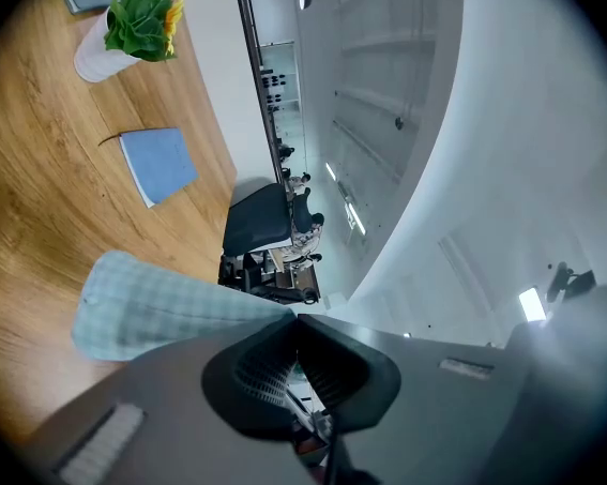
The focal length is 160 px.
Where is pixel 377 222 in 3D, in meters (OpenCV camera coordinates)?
(1.870, -0.504, 3.887)

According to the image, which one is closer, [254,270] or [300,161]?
[254,270]

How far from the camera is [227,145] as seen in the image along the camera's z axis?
26.33 inches

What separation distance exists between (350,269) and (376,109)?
13.451ft

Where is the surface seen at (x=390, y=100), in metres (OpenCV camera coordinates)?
(1.751, -2.794, 2.336)

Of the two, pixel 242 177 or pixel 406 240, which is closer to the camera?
pixel 242 177

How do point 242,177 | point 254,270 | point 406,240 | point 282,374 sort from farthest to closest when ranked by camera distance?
point 406,240 → point 254,270 → point 242,177 → point 282,374

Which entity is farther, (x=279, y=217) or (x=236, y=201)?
(x=279, y=217)

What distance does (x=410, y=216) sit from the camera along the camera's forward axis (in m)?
1.609

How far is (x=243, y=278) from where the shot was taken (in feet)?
3.646

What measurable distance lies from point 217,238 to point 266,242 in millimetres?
681

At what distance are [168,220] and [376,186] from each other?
416.2 centimetres

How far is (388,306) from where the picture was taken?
404.7 centimetres

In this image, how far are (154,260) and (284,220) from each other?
88.4 cm

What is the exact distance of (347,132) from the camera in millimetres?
4167

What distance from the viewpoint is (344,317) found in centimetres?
400.0

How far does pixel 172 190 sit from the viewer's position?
0.290 metres

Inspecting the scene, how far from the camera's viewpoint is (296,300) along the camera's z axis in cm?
164.8

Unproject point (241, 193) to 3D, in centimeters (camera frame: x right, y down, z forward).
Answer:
(-37.7, -29.9, 91.8)

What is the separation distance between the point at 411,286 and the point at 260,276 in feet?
10.525

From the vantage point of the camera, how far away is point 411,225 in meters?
1.761

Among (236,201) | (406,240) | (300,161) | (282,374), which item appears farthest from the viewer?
(300,161)

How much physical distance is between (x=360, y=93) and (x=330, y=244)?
420.5 centimetres
